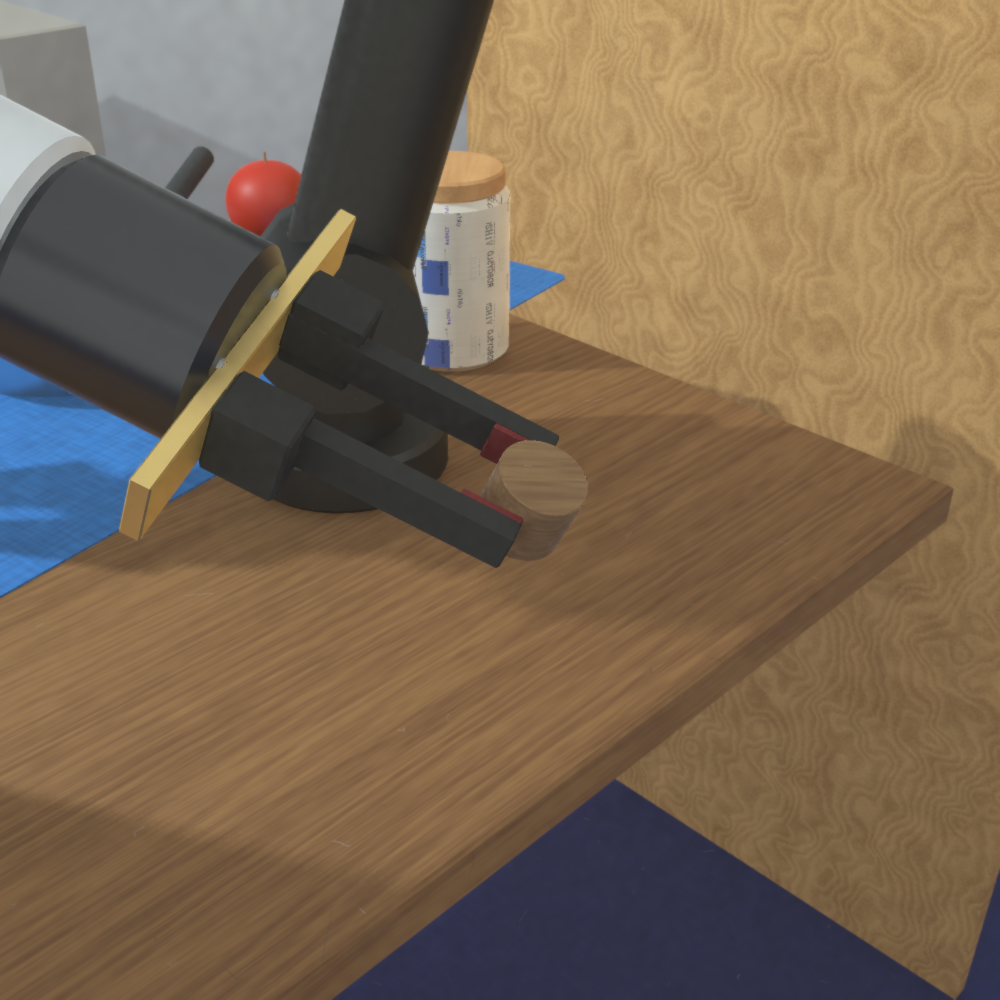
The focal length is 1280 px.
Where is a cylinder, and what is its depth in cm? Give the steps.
Position in the image: (537, 495)
Edges: (491, 475), (569, 525)
Size in the image = sqrt((569 - 491)**2 + (525 - 475)**2) = 93 px
Real size ~ 2.6 cm
Distance = focal length * real size / size in the image = 1280 * 2.6 / 93 = 35.8 cm
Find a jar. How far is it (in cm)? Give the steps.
Position in the image: (466, 265)
Edges: (461, 151), (461, 370)
Size in the image = 370 - 151 = 219 px
Real size ~ 16.1 cm
Distance = focal length * real size / size in the image = 1280 * 16.1 / 219 = 94.1 cm
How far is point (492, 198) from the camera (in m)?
0.910
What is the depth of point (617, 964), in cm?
143.7
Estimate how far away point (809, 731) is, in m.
1.405
